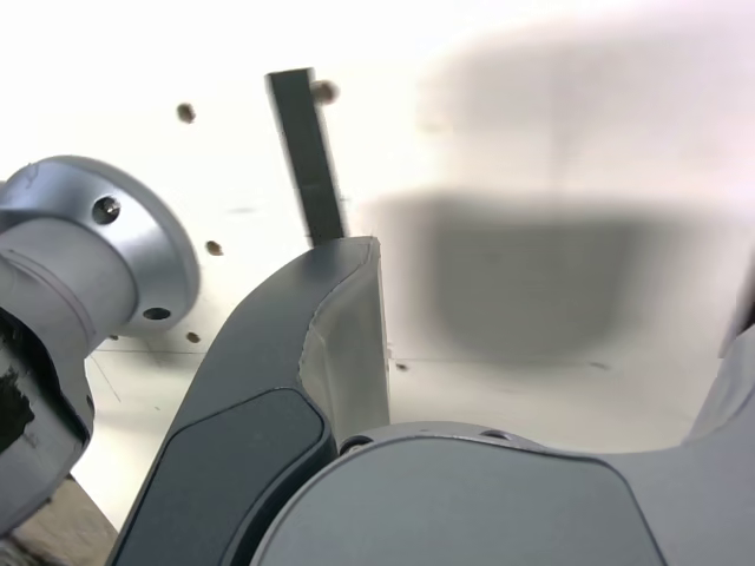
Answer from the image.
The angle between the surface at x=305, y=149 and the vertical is 89 degrees.
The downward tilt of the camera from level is 55 degrees.
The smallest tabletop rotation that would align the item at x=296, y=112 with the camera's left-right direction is 80 degrees.
